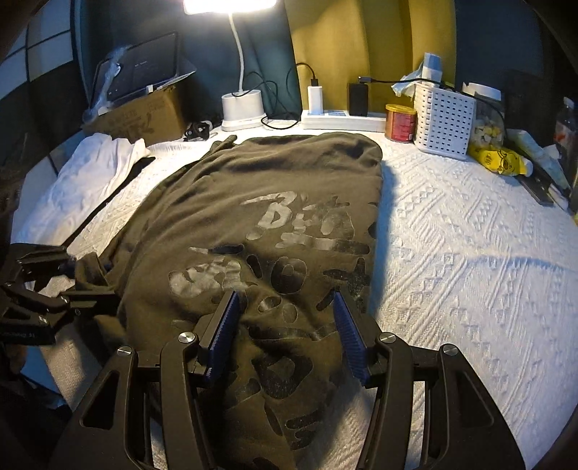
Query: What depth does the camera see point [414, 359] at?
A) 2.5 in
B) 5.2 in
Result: A
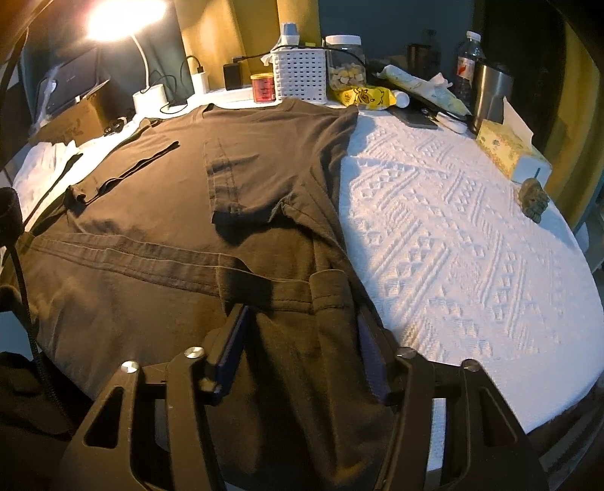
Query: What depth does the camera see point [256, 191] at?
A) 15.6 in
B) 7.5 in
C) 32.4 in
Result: B
